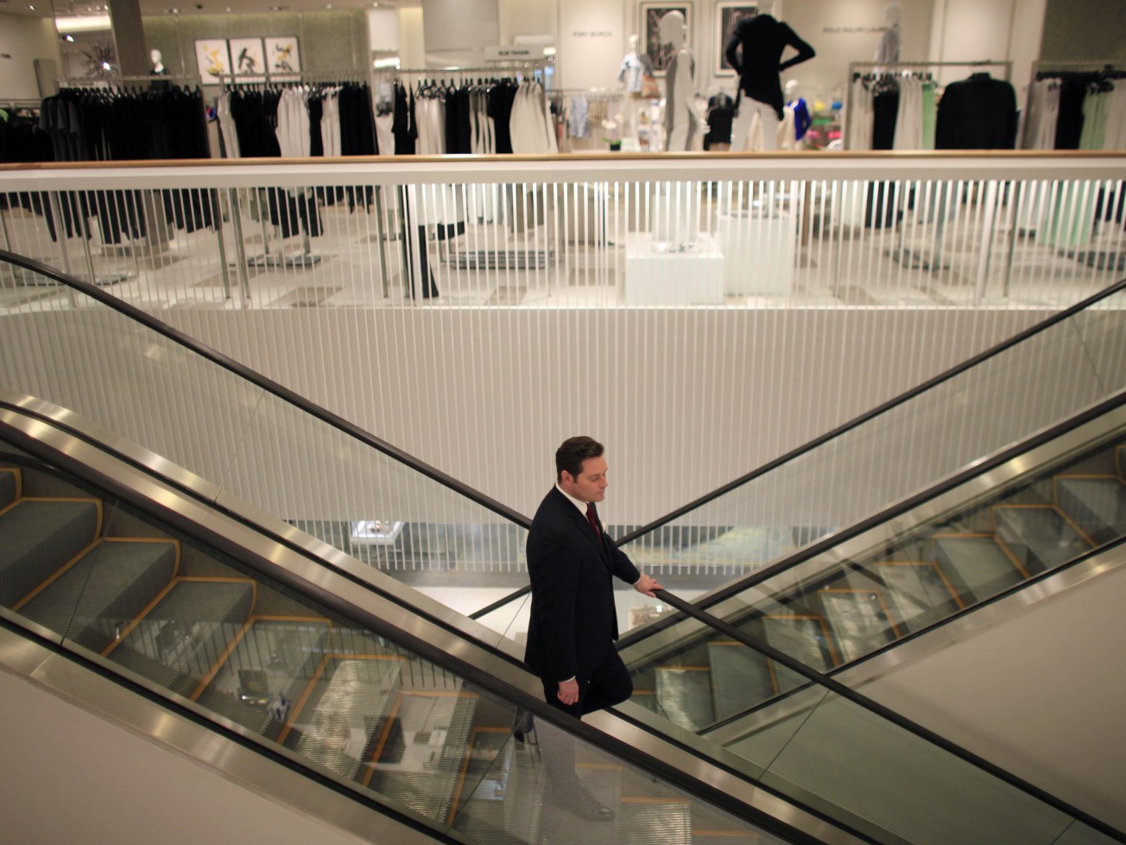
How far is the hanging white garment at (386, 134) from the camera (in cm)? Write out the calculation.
Endpoints: (383, 113), (386, 155)
Actual span ≈ 34.0 cm
Span in pixels = √((386 - 383)² + (155 - 113)²) = 42 px
Focal length ≈ 890 px
Depth = focal length × actual span / span in pixels = 890 × 34.0 / 42 = 720.5 cm
